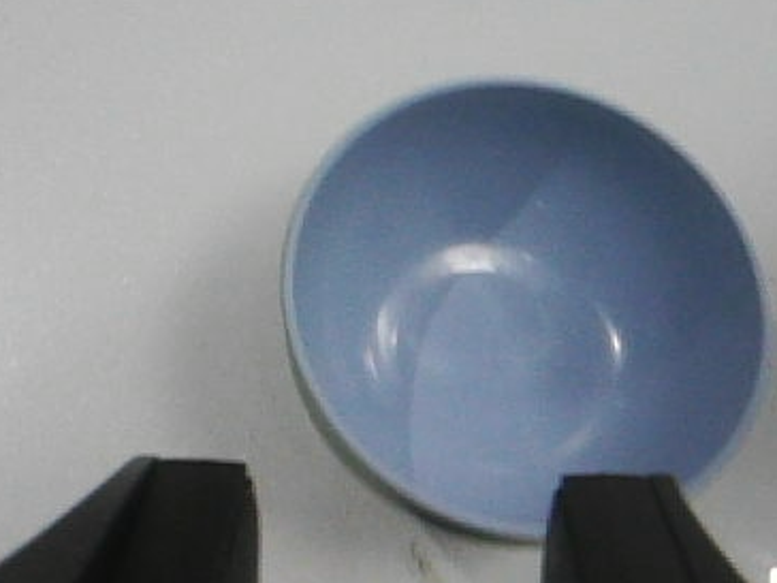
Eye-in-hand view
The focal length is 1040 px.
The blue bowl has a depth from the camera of 340 mm.
